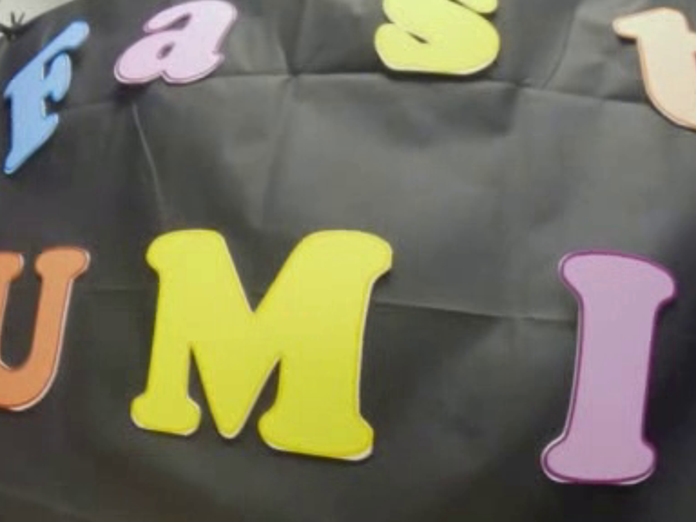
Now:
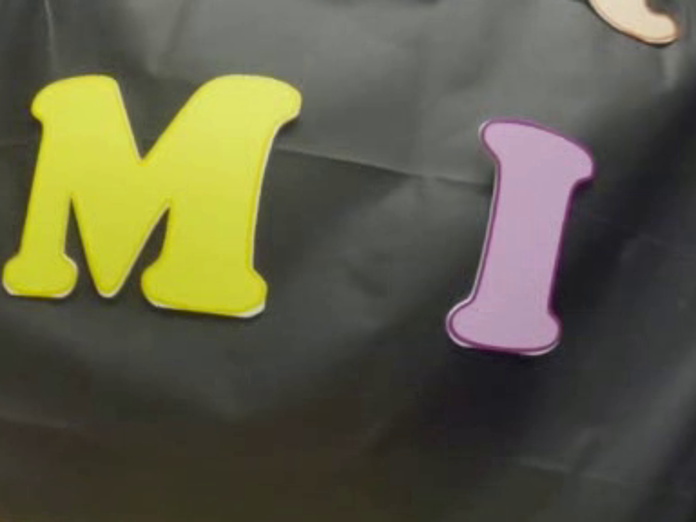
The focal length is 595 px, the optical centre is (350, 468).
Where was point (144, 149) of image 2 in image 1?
[253, 303]
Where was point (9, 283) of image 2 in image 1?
[138, 417]
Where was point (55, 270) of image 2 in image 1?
[180, 410]
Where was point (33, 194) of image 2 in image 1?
[155, 339]
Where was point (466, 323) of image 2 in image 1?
[561, 459]
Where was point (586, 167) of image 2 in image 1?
[668, 287]
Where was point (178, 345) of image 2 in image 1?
[295, 483]
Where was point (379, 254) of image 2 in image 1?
[473, 394]
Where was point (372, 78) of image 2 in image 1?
[457, 222]
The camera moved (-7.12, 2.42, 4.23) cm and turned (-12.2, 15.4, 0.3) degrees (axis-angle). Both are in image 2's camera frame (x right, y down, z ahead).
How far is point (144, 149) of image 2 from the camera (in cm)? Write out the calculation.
Match in image 1: (253, 303)
Lens distortion: too large to triangulate
Depth by eye ≈ 55.7 cm
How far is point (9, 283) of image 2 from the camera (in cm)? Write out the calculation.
Match in image 1: (138, 417)
Lens distortion: too large to triangulate
Depth by eye ≈ 59.8 cm
